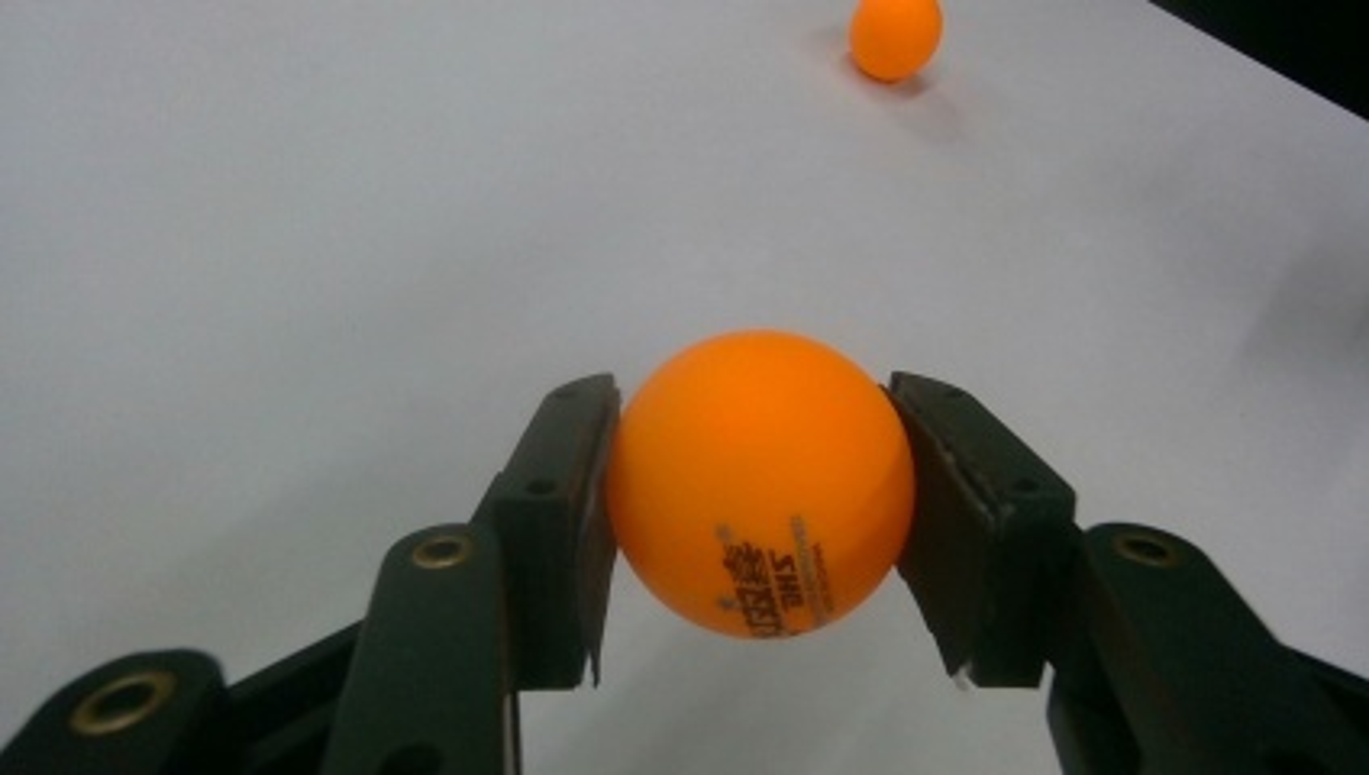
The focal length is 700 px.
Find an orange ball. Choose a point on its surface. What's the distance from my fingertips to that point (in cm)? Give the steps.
Where the fingertips would meet: at (744, 434), depth ≈ 11.4 cm
Orange ball: at (886, 53), depth ≈ 30.3 cm
Ahead = object depth - fingertip depth = 30.3 - 11.4 = 18.9 cm
Right of the fingertips ≈ 7.8 cm
Down from the fingertips ≈ -15.3 cm
Distance = sqrt(ahead^2 + right^2 + down^2) = sqrt(18.9^2 + 7.8^2 + (-15.3)^2) = 25.5 cm
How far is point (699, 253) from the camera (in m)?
0.241
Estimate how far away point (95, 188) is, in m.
0.212
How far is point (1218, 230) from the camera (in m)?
0.306
